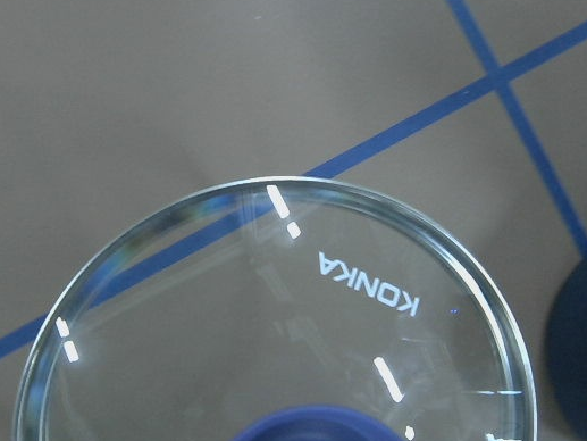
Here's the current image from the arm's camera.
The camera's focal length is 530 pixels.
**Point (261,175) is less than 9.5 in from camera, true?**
no

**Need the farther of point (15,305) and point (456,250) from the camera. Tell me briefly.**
It's point (15,305).

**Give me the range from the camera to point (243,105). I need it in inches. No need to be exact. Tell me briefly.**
Point (243,105) sits about 12 in away.

